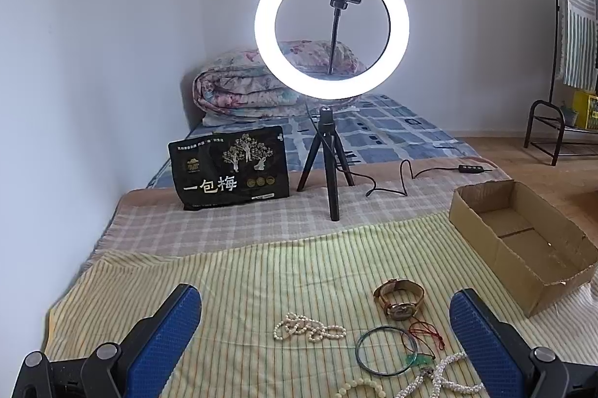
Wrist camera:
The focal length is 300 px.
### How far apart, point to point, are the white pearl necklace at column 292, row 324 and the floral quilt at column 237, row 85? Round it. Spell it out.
one hundred five centimetres

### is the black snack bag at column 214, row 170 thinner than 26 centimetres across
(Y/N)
Y

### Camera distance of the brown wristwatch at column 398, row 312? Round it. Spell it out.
thirty-four centimetres

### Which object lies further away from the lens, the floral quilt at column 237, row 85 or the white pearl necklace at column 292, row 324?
the floral quilt

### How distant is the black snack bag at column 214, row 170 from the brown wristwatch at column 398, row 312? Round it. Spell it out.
forty-three centimetres

